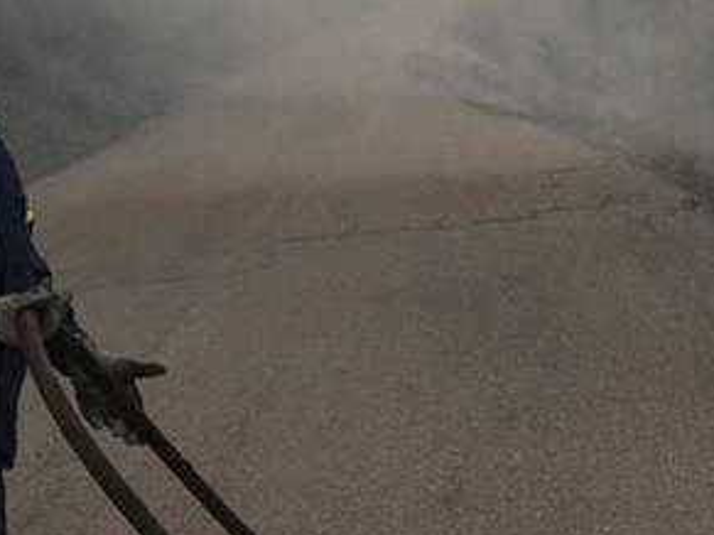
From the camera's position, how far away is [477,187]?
41.3ft

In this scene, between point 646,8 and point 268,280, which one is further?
point 646,8

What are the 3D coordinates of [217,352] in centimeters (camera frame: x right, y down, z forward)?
(-70, 43, 750)

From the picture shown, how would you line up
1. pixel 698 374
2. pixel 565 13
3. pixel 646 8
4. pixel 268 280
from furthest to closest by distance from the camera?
1. pixel 565 13
2. pixel 646 8
3. pixel 268 280
4. pixel 698 374

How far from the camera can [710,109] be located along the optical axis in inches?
782

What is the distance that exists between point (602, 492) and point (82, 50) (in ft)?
90.7

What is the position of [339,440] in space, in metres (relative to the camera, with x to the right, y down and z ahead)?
(-0.06, 0.70, 5.79)

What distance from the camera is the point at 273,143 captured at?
732 inches

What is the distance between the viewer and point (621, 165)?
43.9ft

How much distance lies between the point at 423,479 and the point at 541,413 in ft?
2.77

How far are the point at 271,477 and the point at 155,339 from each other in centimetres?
265

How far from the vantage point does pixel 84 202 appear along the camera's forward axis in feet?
48.1

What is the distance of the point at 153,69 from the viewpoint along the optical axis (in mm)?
33734

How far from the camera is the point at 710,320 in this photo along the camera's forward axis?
23.4ft

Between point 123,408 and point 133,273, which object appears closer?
point 123,408

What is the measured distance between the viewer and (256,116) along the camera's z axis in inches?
918

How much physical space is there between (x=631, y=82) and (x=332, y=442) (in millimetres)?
19571

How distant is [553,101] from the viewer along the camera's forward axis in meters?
24.5

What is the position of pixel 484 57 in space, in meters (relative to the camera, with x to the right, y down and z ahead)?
(3.26, -5.40, 35.88)

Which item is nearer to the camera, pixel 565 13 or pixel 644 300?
pixel 644 300

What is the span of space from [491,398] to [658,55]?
19.3m

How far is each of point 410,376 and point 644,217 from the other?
4.23 metres

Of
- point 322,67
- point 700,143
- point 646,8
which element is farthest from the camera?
point 322,67
